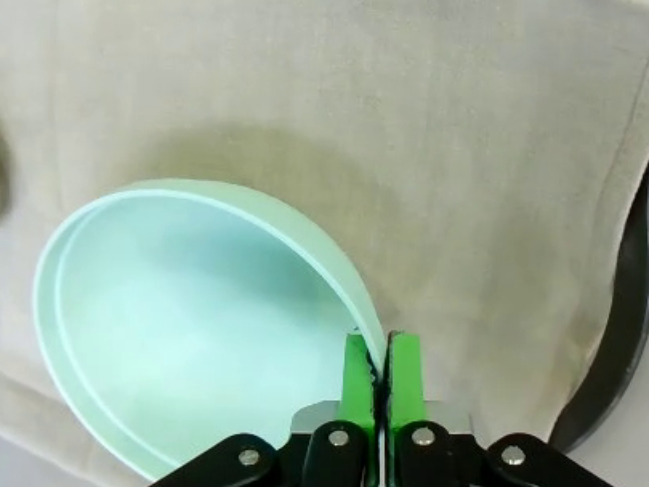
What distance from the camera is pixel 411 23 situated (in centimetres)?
15.8

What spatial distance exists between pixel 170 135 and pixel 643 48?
0.487 ft

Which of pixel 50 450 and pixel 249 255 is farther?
pixel 50 450

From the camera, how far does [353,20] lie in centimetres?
16.2

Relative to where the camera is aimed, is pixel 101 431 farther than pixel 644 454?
No

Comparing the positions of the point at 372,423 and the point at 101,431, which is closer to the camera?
the point at 372,423

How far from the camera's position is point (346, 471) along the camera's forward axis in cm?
9.7

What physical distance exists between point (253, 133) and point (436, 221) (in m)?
0.064

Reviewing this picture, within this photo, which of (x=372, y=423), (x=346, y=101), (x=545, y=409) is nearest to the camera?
(x=372, y=423)

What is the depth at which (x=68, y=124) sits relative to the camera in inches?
7.90

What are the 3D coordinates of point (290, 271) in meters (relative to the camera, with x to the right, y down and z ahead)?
(-0.010, 0.008, 0.174)

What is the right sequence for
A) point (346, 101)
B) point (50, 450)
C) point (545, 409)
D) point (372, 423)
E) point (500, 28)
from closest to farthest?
point (372, 423) < point (500, 28) < point (346, 101) < point (545, 409) < point (50, 450)

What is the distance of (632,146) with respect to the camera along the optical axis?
0.453ft

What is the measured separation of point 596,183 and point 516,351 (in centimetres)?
6.7

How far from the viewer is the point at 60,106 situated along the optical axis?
19.8cm

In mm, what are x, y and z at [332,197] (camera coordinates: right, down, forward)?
(2, -14, 184)

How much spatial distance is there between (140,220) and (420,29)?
9.8 cm

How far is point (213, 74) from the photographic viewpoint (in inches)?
7.00

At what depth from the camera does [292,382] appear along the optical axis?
0.185 m

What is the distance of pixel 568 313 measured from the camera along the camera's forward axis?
0.588ft

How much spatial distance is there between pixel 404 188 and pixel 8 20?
6.37 inches

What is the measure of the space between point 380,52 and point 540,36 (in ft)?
0.154

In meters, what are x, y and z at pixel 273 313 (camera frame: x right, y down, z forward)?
(-0.016, 0.022, 0.182)
